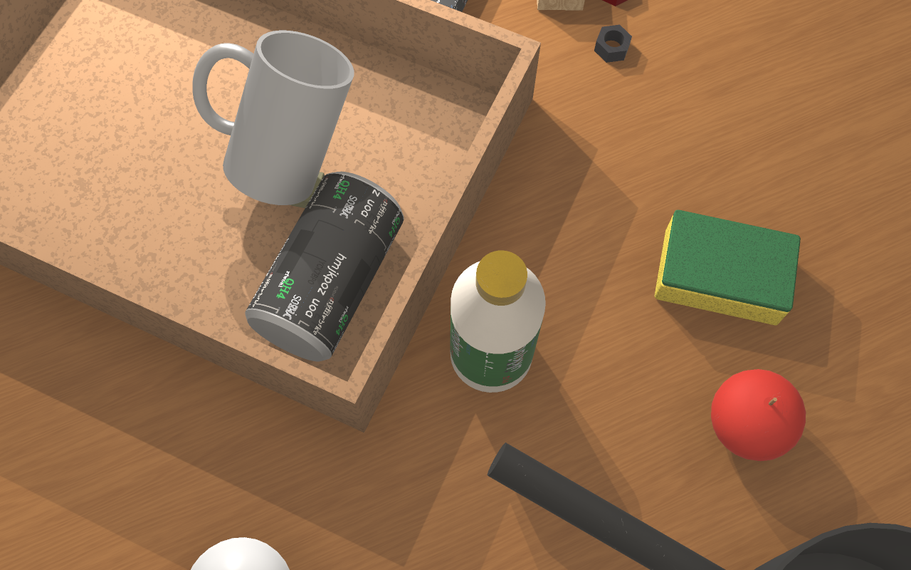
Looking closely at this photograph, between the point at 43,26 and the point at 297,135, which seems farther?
the point at 43,26

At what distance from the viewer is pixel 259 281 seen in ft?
2.398

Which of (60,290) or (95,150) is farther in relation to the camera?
(95,150)

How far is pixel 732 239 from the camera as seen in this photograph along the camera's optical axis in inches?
28.07

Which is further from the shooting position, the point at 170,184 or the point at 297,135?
the point at 170,184

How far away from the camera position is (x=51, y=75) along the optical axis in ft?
2.615

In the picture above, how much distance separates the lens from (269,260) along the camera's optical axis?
0.738 metres

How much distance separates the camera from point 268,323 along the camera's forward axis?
0.658m

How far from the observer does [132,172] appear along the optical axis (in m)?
0.764

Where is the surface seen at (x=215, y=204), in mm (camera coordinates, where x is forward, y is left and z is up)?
(755, 183, 61)

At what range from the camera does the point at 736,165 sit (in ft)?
2.542

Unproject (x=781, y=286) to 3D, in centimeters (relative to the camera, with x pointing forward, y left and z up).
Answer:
(69.9, -22.9, -0.1)

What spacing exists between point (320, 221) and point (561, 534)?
26.7 cm

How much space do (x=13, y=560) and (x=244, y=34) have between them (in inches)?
17.10

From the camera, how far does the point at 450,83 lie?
2.617 feet

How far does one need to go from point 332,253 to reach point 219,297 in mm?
110

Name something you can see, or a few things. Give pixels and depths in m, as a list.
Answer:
- nut (616, 36): 0.812 m
- sponge (728, 267): 0.705 m

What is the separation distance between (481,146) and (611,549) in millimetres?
288
